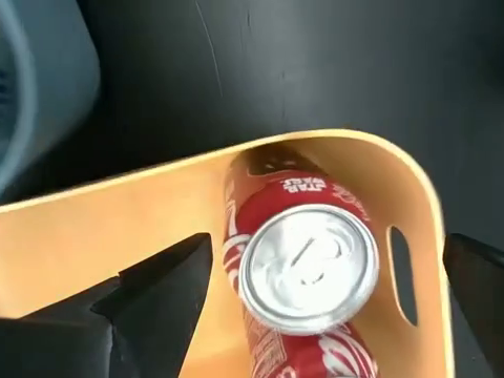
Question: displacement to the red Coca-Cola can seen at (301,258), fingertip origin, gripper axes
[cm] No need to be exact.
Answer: left by 1; down by 1; forward by 1

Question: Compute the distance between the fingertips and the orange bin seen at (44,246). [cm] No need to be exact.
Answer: 21

